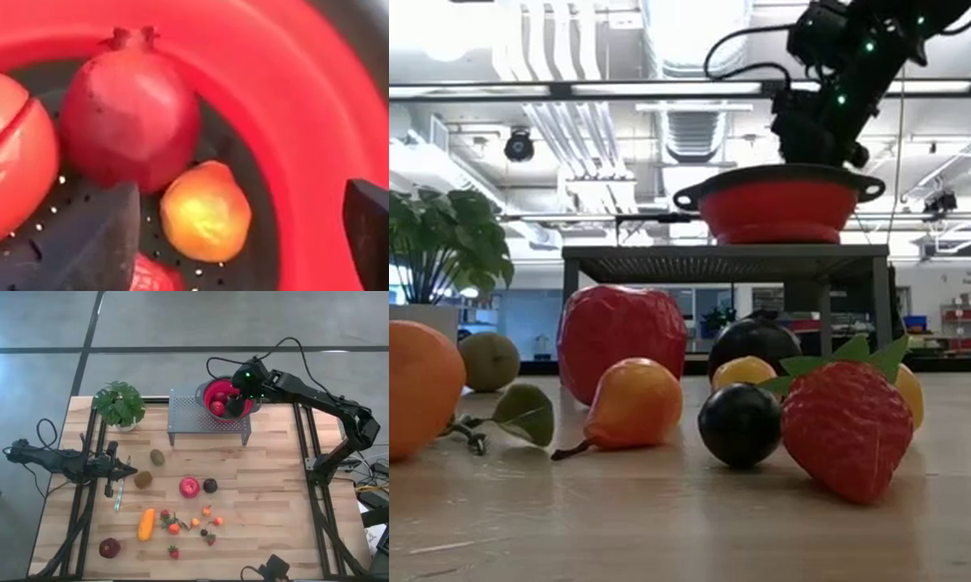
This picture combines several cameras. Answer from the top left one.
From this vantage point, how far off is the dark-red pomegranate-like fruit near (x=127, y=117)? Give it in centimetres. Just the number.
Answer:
14.1
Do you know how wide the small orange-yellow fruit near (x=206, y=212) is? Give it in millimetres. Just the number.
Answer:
29
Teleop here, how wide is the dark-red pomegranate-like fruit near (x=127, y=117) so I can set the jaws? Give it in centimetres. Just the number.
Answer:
4.5
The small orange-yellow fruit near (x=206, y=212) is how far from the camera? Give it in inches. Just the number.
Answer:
5.8
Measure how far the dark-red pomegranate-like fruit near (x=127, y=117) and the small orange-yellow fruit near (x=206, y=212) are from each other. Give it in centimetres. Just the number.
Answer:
3.9
